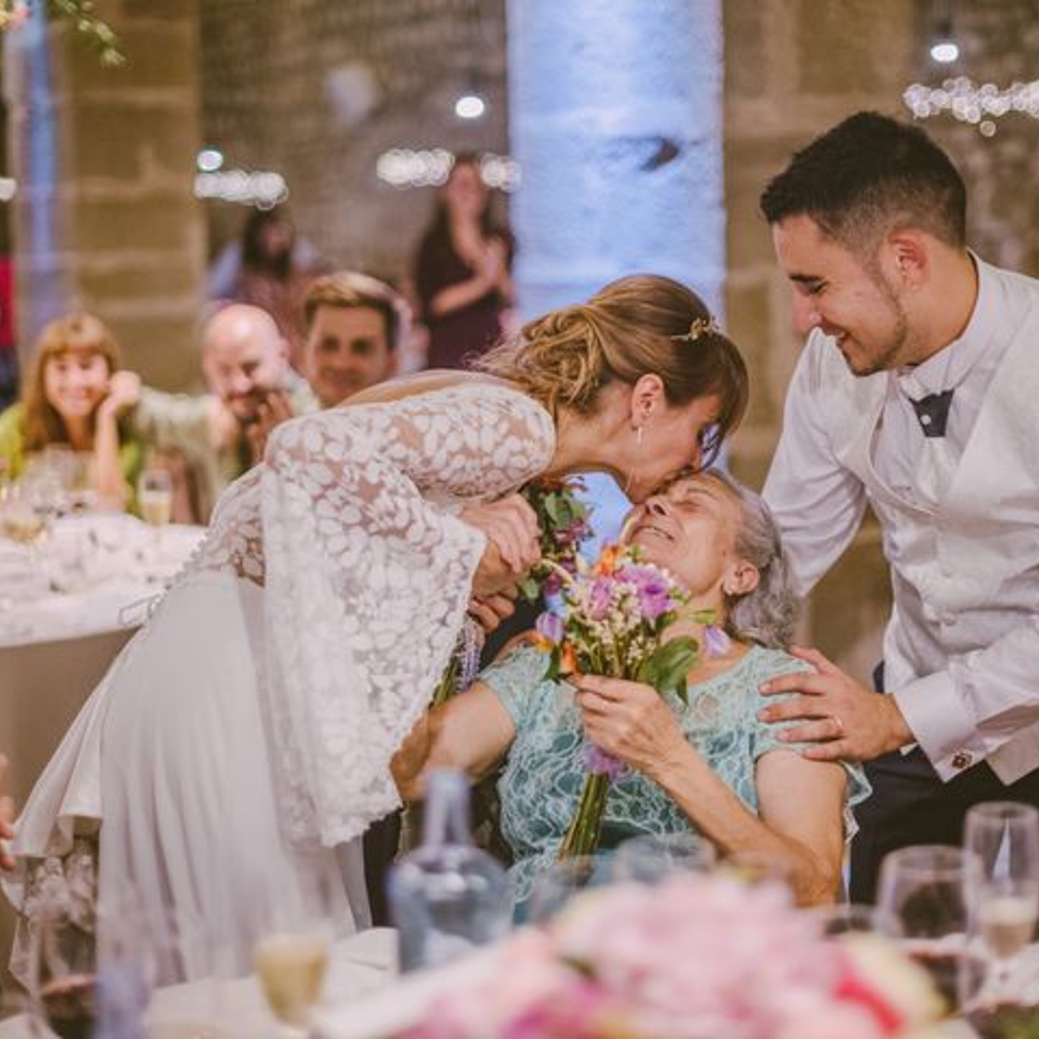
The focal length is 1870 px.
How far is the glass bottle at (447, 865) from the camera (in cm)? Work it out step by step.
Edges: (433, 773), (459, 957)
Physical size ≈ 13.8 cm
Apparent size = √((459 − 433)² + (957 − 773)²) = 186 px
Depth = focal length × physical size ÷ apparent size = 1870 × 13.8 ÷ 186 = 138.7 cm
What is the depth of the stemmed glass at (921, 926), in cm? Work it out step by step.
Edges: (950, 846), (950, 1010)
Physical size ≈ 13.3 cm
Apparent size = 1010 − 846 = 164 px
Depth = focal length × physical size ÷ apparent size = 1870 × 13.3 ÷ 164 = 151.7 cm
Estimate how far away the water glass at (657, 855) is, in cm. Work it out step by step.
Edges: (611, 861), (716, 855)
Physical size ≈ 7.7 cm
Apparent size = √((716 − 611)² + (861 − 855)²) = 105 px
Depth = focal length × physical size ÷ apparent size = 1870 × 7.7 ÷ 105 = 137.1 cm
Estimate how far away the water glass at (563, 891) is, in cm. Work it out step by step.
Edges: (526, 911), (613, 854)
Physical size ≈ 7.1 cm
Apparent size = √((613 − 526)² + (911 − 854)²) = 104 px
Depth = focal length × physical size ÷ apparent size = 1870 × 7.1 ÷ 104 = 127.7 cm
